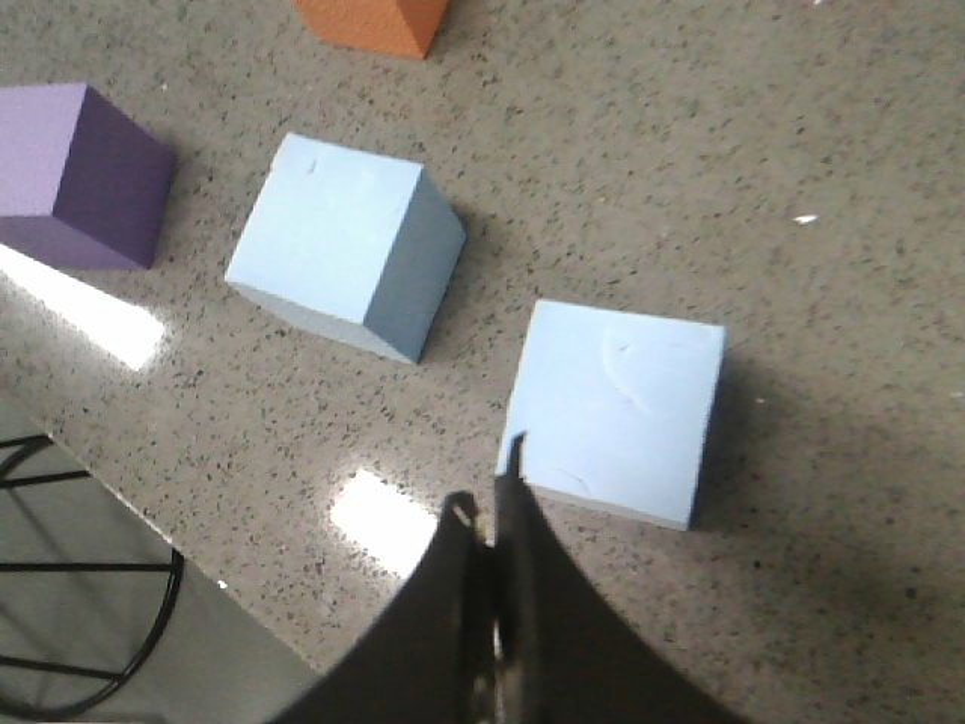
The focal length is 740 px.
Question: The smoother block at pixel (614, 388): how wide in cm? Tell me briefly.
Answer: 5.8 cm, roughly.

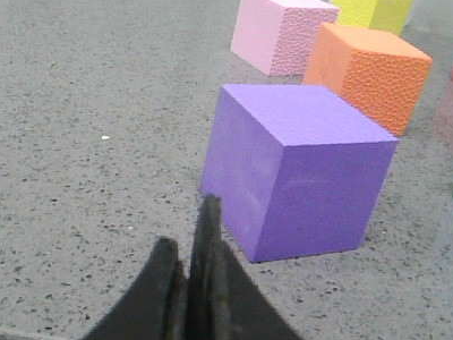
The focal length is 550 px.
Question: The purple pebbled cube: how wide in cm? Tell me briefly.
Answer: 8.1 cm, roughly.

